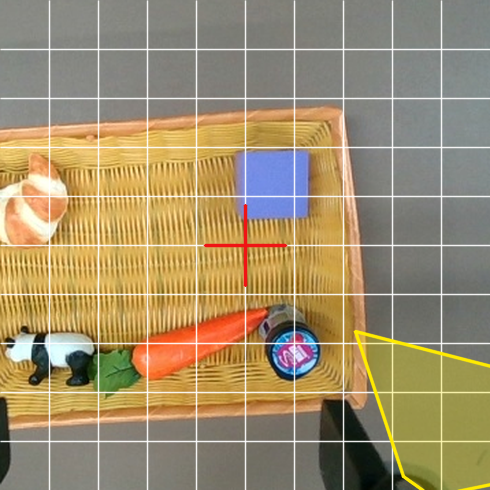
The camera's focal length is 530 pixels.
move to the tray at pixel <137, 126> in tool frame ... 44 millimetres to the left, 127 millimetres up and 324 millimetres forward
